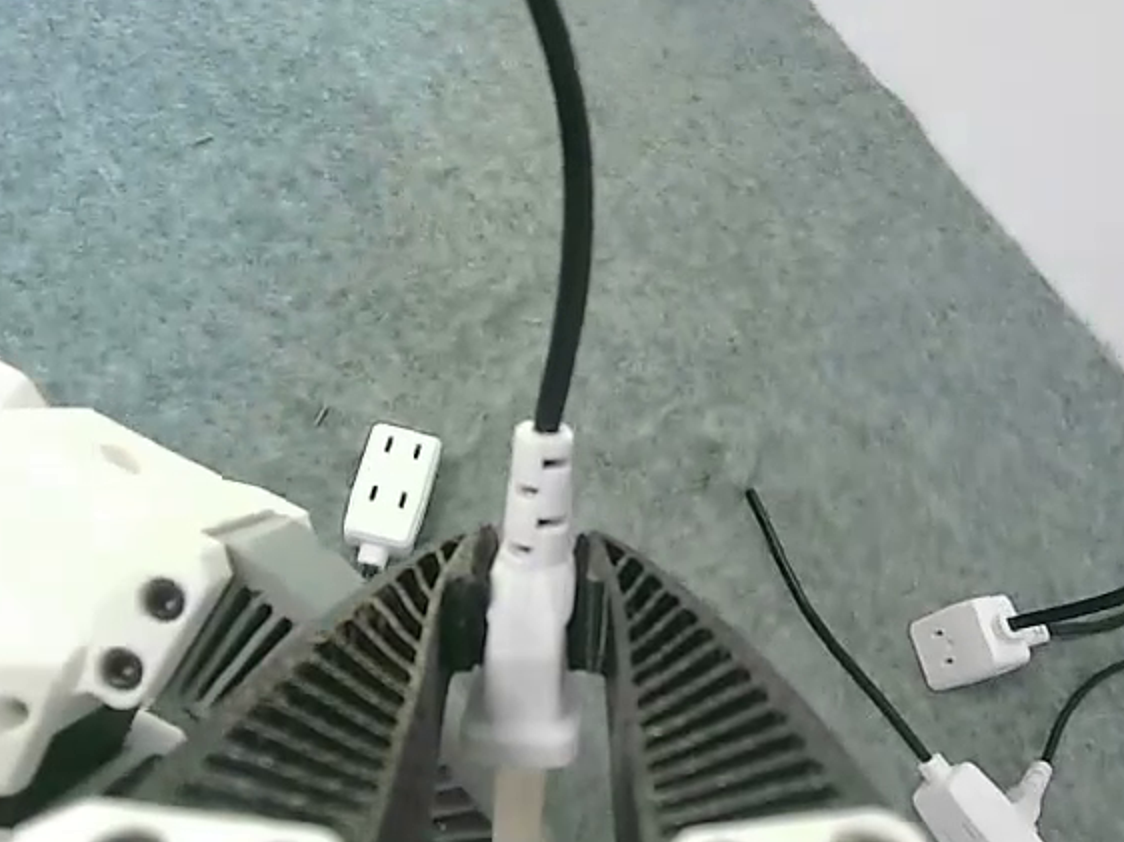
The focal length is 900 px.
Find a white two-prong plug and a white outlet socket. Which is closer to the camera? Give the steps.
White two-prong plug: at (529, 611), depth ~ 11.7 cm
White outlet socket: at (393, 479), depth ~ 36.5 cm
Compare the depths: 11.7 < 36.5
Answer: white two-prong plug
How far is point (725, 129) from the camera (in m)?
0.53
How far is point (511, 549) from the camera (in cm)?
12.1
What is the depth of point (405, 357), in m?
0.41
